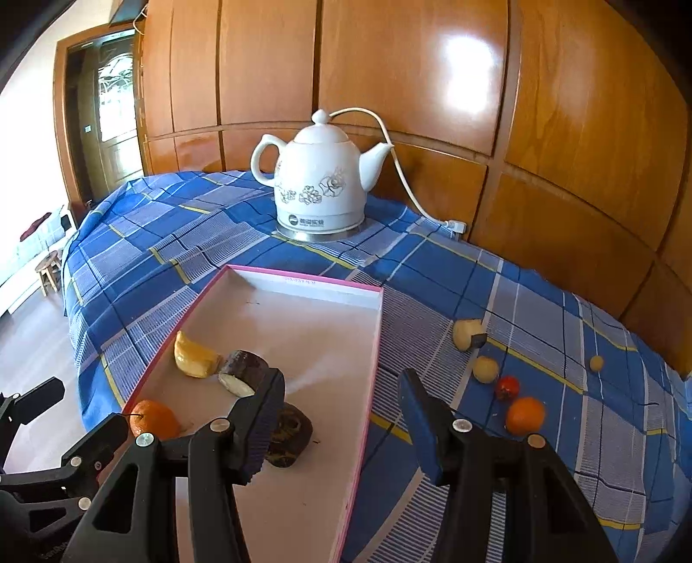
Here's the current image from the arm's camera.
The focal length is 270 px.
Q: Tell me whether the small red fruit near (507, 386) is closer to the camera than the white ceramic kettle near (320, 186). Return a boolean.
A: true
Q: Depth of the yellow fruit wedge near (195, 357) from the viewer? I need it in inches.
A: 8.0 inches
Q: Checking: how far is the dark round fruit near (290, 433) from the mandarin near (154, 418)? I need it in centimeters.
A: 10.7 centimeters
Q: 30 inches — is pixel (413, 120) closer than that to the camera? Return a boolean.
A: true
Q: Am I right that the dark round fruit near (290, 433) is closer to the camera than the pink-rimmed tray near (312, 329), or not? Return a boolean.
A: true
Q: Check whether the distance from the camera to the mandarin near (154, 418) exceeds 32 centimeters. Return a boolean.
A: false
